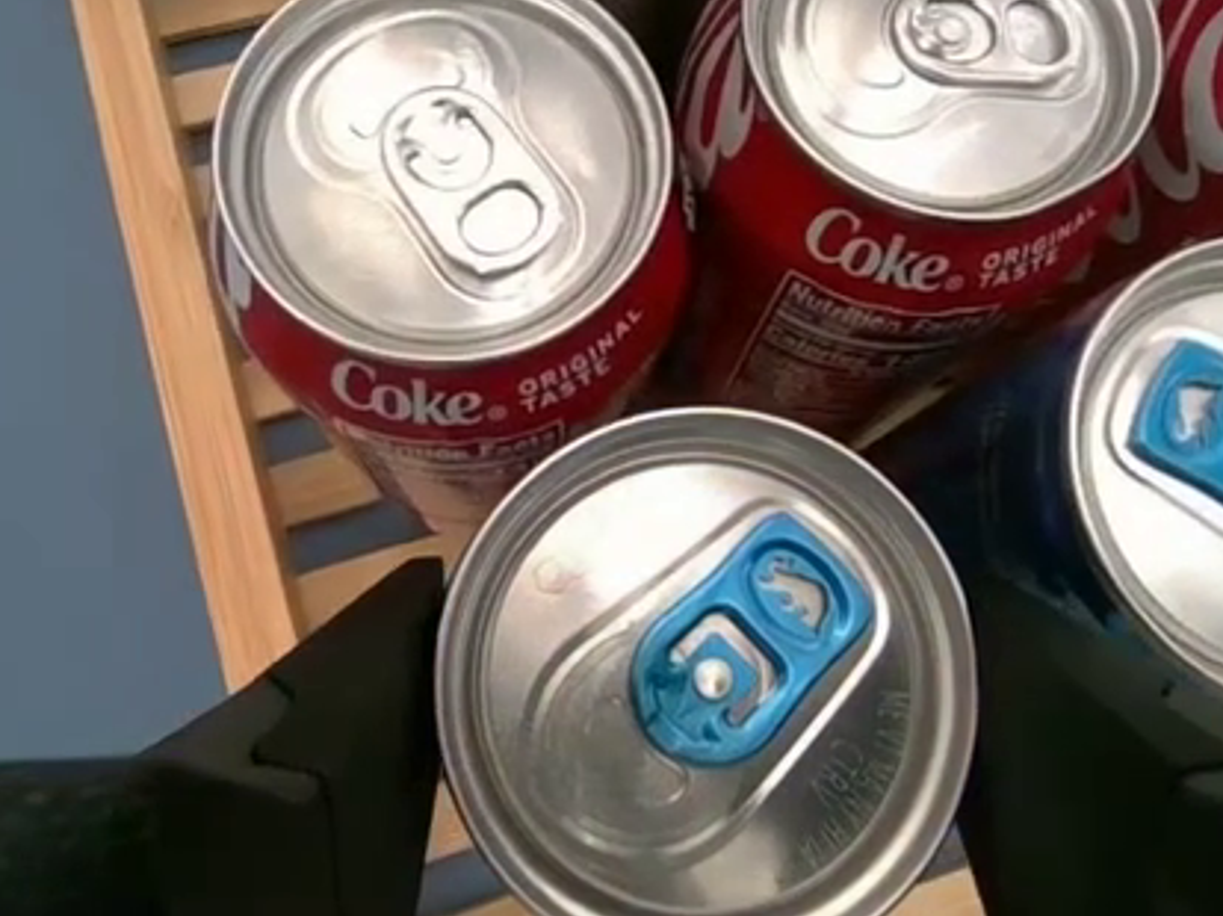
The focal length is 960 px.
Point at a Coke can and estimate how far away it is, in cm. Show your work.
Position in the image: (453, 187)
Edge pixels: (268, 376), (633, 44)
Apparent size = sqrt((633 - 268)^2 + (376 - 44)^2) = 493 px
True size ≈ 6.1 cm
Distance = focal length * true size / apparent size = 960 * 6.1 / 493 = 11.9 cm
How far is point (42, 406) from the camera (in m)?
0.230
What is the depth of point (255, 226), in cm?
11.1
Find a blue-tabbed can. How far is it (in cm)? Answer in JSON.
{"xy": [704, 672], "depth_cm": 8.3}
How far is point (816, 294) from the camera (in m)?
0.128
